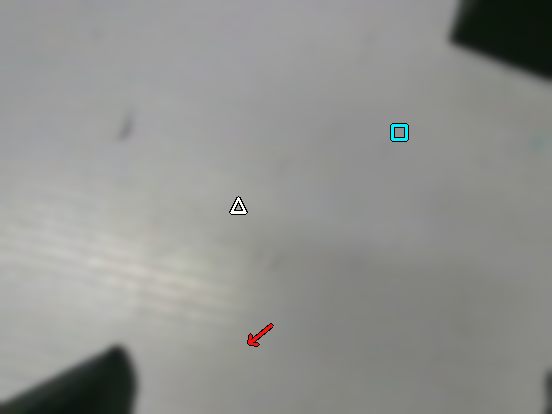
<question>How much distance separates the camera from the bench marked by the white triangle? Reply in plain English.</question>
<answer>Seen from the camera, the bench marked by the white triangle lies at a depth of 304 millimeters.</answer>
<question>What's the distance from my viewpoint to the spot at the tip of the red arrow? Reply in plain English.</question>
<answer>The z-distance from the camera to the spot at the tip of the red arrow is 292 millimeters.</answer>
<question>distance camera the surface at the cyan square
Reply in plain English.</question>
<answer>In camera coordinates, the surface at the cyan square has a depth of 317 millimeters.</answer>
